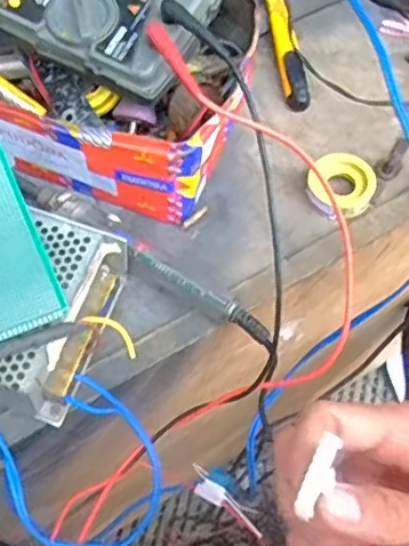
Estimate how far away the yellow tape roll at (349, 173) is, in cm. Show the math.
Edge pixels: (306, 185), (377, 185)
Actual size ≈ 5.1 cm
Size in pixels = 377 − 306 = 71 px
Focal length ≈ 670 px
Distance from the camera = focal length × actual size / size in pixels = 670 × 5.1 / 71 = 48.1 cm
